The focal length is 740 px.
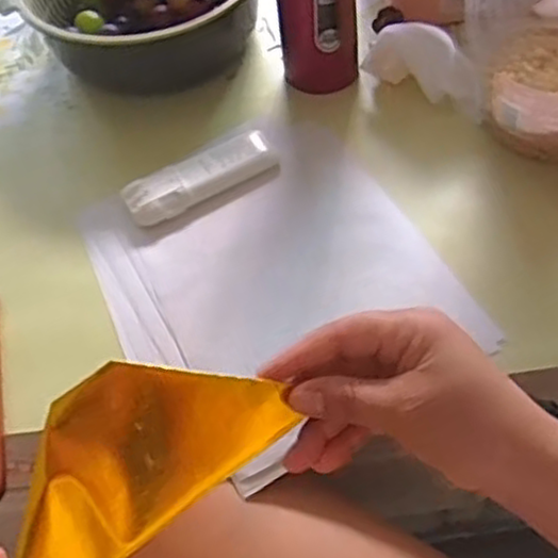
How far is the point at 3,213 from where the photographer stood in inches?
24.94

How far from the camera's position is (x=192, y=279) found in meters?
0.547

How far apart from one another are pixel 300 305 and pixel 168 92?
0.894 ft

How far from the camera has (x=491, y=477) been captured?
1.117 feet

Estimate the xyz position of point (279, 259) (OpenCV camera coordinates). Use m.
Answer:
(0.001, -0.015, 0.559)

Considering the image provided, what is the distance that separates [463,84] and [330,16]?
0.126 metres

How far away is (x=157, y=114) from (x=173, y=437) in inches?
15.99

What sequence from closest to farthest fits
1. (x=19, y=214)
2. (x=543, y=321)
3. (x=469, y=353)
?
(x=469, y=353) < (x=543, y=321) < (x=19, y=214)

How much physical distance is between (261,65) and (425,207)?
235 mm

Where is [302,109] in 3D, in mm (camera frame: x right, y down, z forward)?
(21, -151, 655)

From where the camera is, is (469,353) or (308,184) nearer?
(469,353)

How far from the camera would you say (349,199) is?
1.920 feet

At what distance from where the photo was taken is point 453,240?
1.784ft

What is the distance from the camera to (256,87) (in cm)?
68.1

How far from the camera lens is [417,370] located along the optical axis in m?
0.344

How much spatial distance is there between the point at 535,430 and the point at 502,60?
1.249ft

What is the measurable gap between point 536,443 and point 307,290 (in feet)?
0.793

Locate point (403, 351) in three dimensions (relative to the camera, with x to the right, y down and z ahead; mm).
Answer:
(59, 34, 349)

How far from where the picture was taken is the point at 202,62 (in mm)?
671

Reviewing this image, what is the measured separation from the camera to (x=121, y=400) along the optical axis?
0.339 metres

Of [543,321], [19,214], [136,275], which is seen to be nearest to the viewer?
[543,321]

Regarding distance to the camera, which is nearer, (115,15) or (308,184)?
(308,184)

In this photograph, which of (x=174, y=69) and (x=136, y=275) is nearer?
(x=136, y=275)
